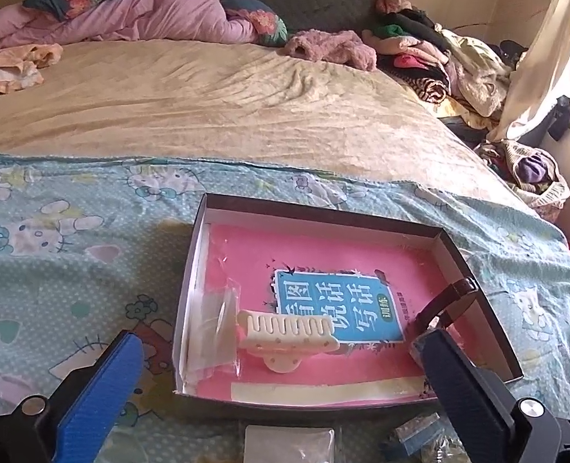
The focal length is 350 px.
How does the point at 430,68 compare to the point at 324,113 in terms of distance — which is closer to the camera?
the point at 324,113

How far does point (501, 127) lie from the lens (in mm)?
1530

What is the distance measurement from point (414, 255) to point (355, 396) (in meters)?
0.23

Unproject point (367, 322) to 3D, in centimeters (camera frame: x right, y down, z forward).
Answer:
(7.8, 8.6, 31.4)

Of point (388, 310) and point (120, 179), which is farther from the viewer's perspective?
point (120, 179)

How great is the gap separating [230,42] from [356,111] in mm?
767

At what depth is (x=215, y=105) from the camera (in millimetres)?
677

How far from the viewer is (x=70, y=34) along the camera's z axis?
0.99 meters

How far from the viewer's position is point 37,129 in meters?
0.47

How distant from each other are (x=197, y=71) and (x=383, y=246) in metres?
0.76

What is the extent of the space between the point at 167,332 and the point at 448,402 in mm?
231

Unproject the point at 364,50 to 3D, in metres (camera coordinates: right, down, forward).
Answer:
(0.360, -0.821, 1.391)

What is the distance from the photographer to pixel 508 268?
1.429 ft

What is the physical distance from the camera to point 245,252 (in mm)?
352

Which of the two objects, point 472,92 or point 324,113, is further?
point 472,92

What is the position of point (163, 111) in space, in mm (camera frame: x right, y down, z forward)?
(-229, -229, 602)

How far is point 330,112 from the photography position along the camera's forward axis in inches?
31.26

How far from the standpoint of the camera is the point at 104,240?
31.3cm

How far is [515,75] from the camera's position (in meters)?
1.47

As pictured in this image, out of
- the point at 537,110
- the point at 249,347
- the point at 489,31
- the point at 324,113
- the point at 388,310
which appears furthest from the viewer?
the point at 489,31

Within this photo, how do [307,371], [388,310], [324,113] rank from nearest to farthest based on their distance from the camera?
[307,371], [388,310], [324,113]

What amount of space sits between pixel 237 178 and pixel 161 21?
1.12 m

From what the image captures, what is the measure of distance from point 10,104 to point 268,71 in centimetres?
75.3
